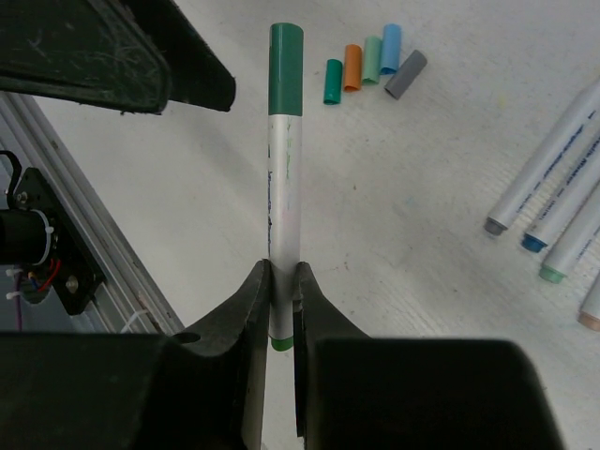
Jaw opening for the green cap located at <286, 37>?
0.5 inches
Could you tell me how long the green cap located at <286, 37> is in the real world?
1.2 inches
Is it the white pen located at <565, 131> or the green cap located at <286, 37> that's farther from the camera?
The white pen
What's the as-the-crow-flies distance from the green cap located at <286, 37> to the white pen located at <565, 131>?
6.6 inches
